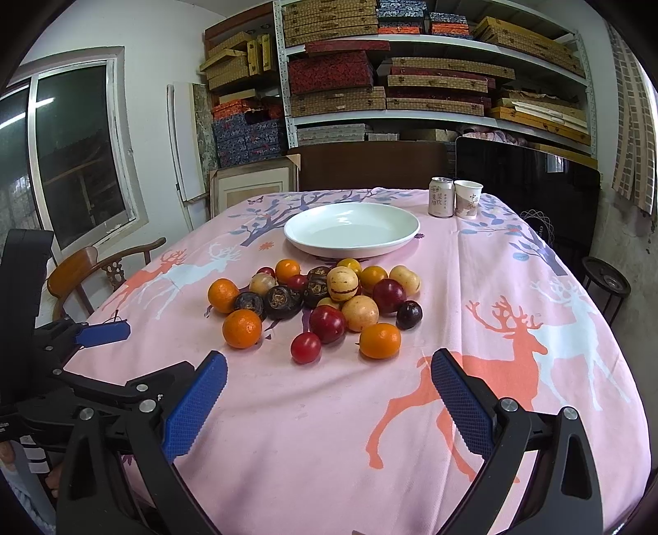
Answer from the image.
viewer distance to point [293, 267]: 36 cm
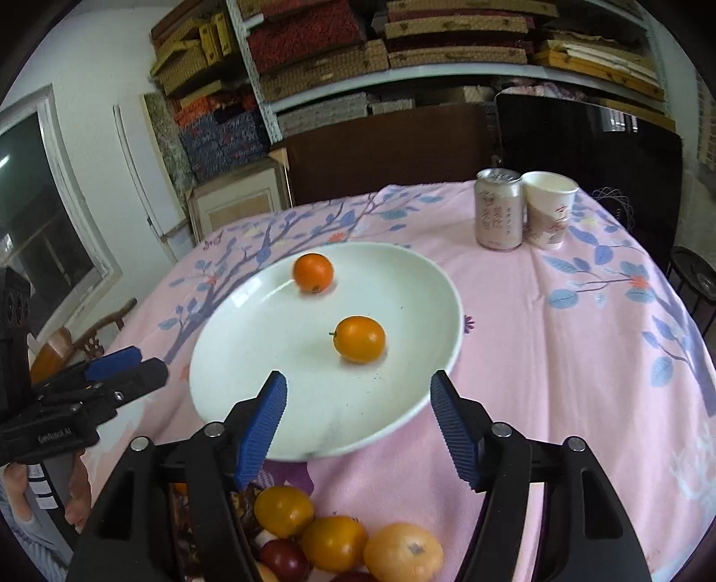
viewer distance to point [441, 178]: 96 cm
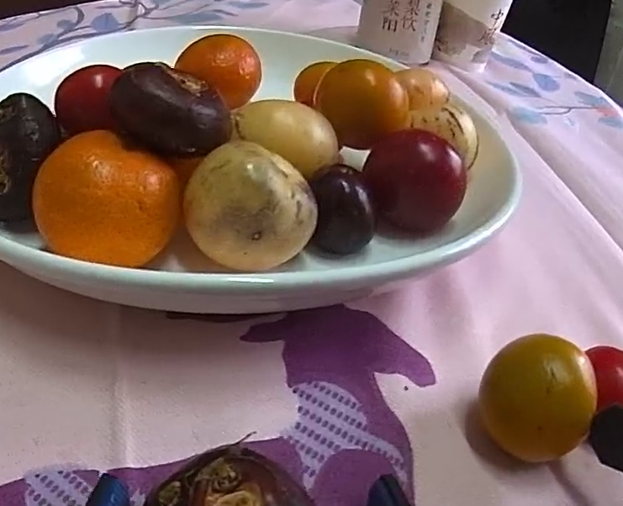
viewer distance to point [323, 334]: 16 cm
